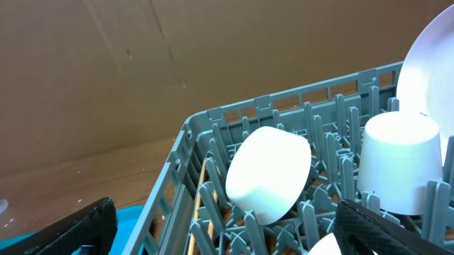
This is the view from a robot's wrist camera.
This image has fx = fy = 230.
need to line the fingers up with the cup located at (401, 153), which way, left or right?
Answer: In this image, the cup located at (401, 153) sits on the gripper's right.
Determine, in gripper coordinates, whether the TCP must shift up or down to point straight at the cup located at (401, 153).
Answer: In the gripper's own frame, pointing straight at the cup located at (401, 153) requires the gripper to move down.
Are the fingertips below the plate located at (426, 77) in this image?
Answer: Yes.
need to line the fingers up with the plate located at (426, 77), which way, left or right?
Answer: In this image, the plate located at (426, 77) sits on the gripper's right.
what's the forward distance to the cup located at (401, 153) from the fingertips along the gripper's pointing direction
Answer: The remaining forward travel before the fingers are even with the cup located at (401, 153) is 4.1 in.
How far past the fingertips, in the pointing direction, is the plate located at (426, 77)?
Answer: The forward distance from the fingertips along the gripper's pointing direction to the plate located at (426, 77) is 9.1 in.
